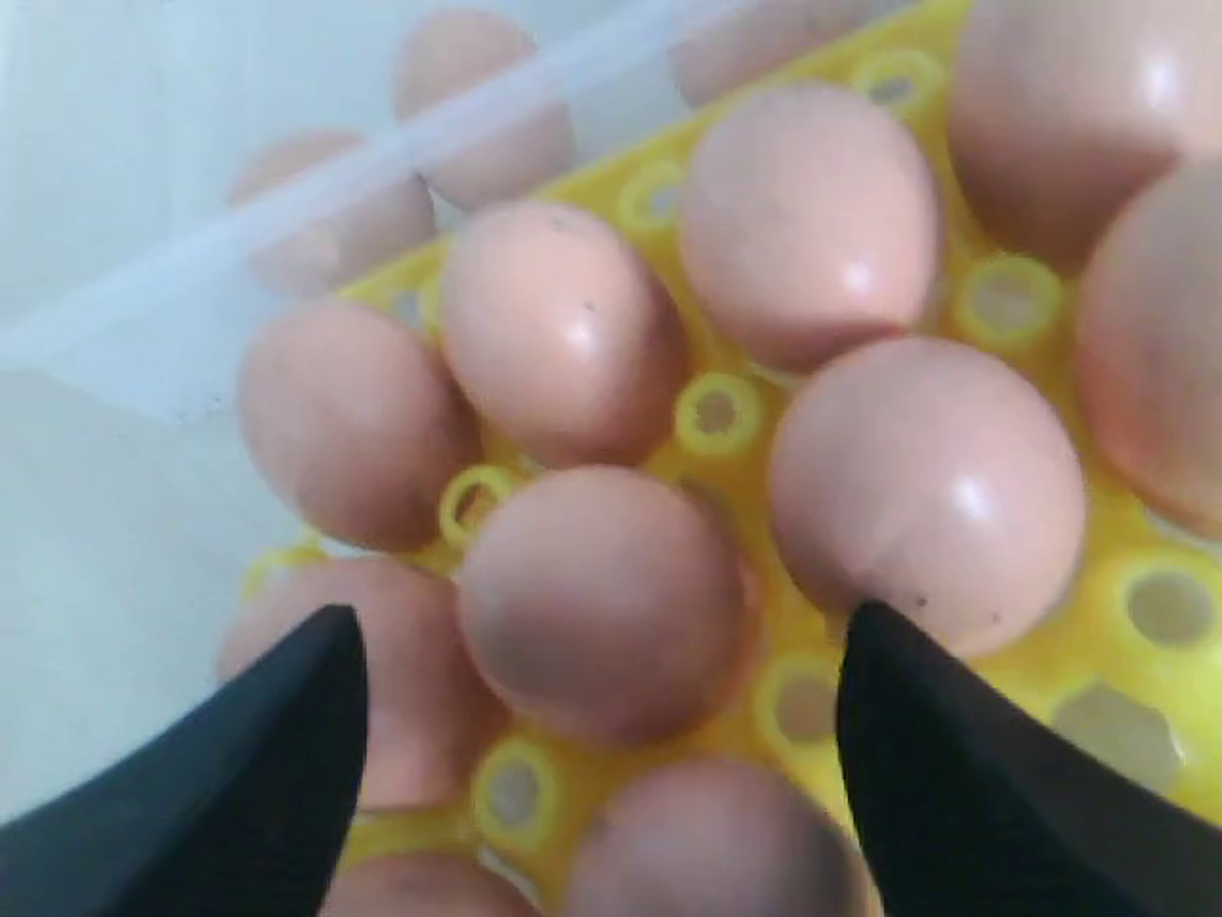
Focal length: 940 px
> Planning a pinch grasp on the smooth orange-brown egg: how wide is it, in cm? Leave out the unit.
4.2
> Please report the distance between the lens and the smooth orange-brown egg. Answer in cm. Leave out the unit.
12.7
